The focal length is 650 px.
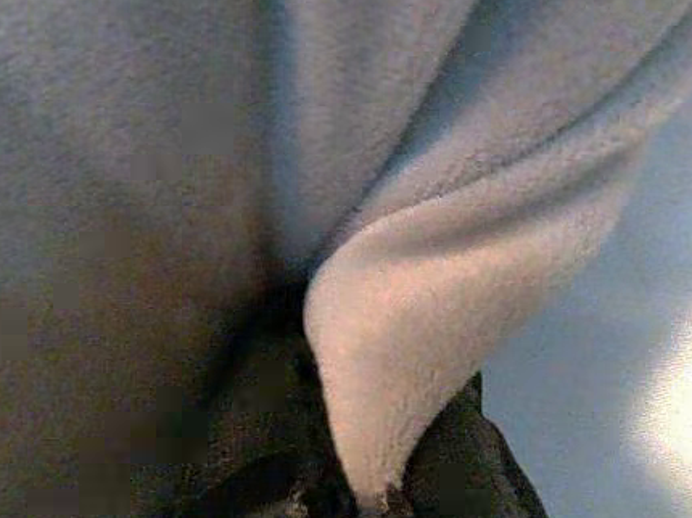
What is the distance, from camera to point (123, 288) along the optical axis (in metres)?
0.064

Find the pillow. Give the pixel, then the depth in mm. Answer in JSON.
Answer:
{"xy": [414, 300], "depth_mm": 61}

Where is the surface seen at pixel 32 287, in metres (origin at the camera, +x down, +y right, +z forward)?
(0.003, -0.029, 0.058)

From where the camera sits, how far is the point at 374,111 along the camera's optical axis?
2.47 inches

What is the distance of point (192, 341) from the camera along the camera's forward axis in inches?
2.91

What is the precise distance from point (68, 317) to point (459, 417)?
3.9 centimetres

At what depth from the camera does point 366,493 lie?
6.0 cm

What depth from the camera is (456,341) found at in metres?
0.062

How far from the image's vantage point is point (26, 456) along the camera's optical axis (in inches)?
2.50

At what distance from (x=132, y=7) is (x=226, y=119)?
0.013 m

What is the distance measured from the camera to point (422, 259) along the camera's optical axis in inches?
2.44

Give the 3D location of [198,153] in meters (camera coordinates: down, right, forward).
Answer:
(-0.010, -0.014, 0.061)

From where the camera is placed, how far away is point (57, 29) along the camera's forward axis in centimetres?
5.3

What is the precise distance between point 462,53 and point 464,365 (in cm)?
2.9

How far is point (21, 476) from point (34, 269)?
0.023 meters
